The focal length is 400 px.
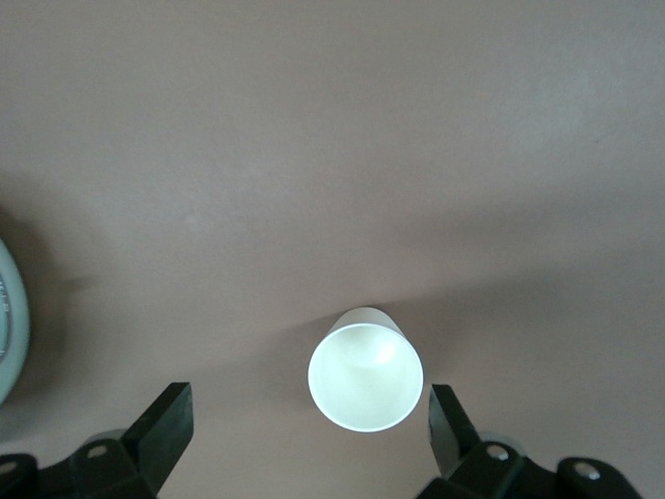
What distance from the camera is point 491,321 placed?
34.6 cm

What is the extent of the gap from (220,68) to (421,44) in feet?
0.543

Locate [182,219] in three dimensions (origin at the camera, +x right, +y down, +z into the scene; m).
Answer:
(-0.134, -0.030, 0.351)

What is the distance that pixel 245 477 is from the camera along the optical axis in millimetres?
378

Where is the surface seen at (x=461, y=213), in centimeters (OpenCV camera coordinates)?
(10.5, -3.4, 33.7)

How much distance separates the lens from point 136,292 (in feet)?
1.184

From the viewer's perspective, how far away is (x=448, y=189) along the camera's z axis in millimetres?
335

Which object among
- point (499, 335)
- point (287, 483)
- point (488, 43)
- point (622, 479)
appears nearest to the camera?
point (622, 479)

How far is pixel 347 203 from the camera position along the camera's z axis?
1.119ft

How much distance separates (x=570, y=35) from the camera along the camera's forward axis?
316 millimetres

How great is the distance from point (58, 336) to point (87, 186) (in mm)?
142

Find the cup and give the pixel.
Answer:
[365,376]

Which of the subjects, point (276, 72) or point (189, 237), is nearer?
point (276, 72)

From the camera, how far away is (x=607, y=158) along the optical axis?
325mm

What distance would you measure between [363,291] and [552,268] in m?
0.161

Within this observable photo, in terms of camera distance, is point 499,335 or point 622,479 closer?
point 622,479

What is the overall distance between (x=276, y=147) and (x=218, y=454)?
28.8 centimetres

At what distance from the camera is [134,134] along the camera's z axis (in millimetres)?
344
